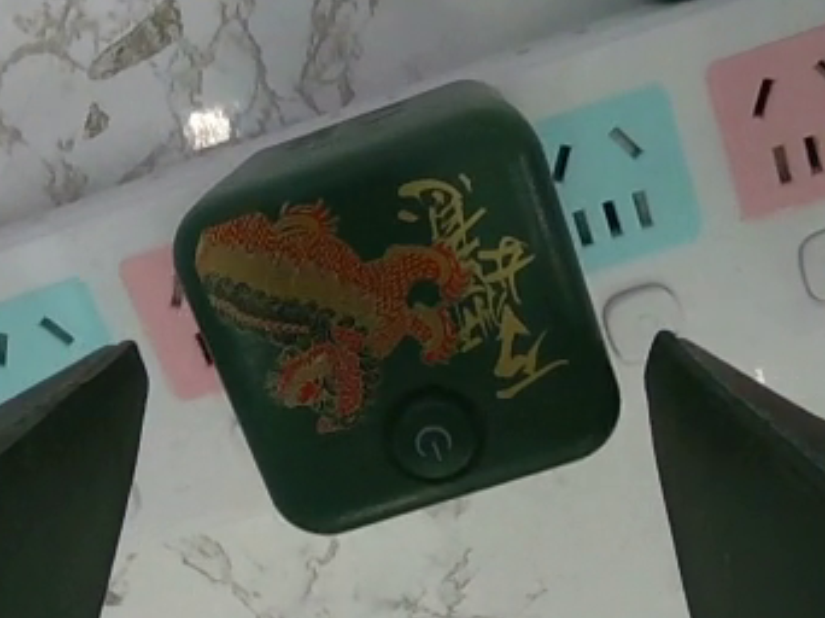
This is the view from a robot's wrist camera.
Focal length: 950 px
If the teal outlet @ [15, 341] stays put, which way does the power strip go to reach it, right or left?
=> left
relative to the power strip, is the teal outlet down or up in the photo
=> down
